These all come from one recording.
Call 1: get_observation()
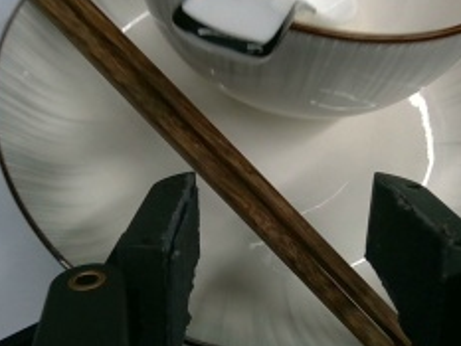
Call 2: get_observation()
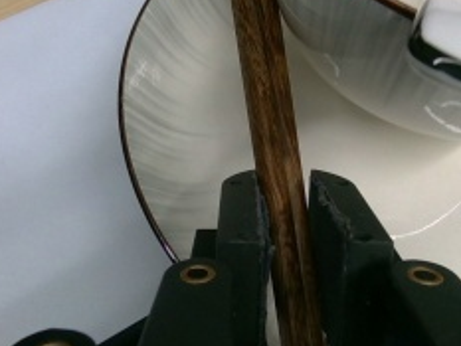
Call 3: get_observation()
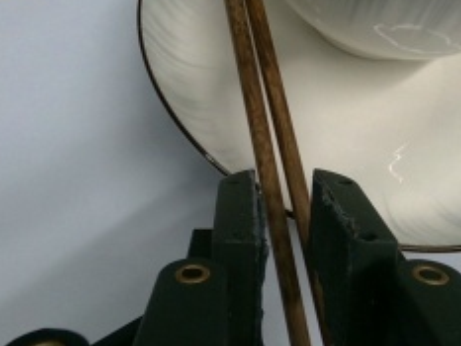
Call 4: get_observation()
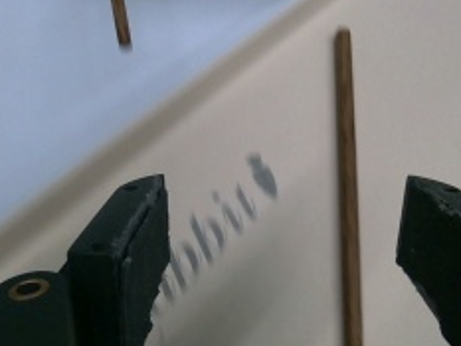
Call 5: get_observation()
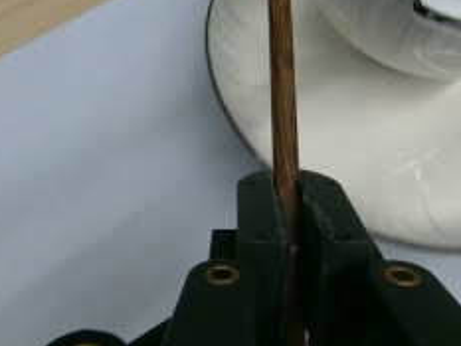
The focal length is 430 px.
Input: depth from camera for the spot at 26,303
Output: 16.6 cm
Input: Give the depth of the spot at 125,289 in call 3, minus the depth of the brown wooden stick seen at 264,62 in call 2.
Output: 4.4 cm
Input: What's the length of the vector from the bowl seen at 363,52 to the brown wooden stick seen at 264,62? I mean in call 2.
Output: 2.2 cm
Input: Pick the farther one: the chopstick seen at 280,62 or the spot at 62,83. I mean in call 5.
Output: the spot at 62,83
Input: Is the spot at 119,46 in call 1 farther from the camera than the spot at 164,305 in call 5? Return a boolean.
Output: false
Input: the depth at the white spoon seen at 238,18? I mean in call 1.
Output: 6.9 cm
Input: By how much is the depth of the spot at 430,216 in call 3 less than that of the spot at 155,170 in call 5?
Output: 4.1 cm
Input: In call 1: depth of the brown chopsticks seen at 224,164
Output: 9.9 cm
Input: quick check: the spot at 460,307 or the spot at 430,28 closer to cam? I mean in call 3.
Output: the spot at 460,307
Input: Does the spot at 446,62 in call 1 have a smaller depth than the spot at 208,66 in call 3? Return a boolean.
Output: true
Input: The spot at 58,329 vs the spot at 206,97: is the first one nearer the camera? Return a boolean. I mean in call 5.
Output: true
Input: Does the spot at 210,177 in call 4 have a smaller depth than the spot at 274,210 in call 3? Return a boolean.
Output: false
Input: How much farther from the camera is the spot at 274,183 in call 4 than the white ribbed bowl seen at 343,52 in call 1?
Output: 8.1 cm
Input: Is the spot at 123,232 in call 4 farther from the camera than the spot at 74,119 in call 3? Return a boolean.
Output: false
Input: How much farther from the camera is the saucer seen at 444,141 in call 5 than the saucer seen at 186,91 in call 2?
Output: 4.6 cm
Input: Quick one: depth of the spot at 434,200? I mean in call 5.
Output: 17.5 cm
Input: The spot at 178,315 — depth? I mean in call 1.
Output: 7.5 cm
